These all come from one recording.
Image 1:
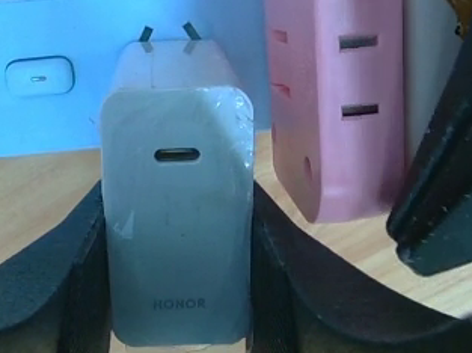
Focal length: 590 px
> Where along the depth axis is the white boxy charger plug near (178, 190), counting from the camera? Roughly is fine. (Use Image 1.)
111mm
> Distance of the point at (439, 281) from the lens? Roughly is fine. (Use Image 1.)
224mm
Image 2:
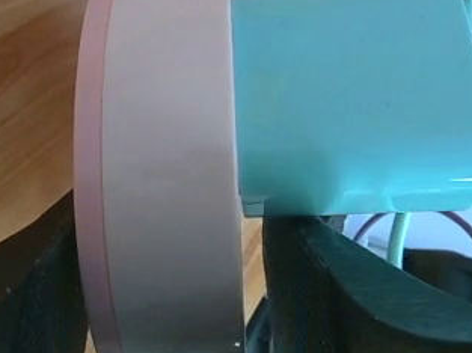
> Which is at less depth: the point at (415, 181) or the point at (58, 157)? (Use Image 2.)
the point at (415, 181)
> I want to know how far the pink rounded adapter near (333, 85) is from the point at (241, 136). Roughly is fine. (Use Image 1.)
19mm
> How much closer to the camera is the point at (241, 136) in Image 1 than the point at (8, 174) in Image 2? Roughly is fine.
46mm
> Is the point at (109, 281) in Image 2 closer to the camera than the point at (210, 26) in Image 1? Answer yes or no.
yes
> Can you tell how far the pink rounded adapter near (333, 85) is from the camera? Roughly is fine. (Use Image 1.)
109mm
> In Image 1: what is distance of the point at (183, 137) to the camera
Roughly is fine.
108mm
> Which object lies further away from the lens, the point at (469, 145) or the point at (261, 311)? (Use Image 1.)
the point at (261, 311)
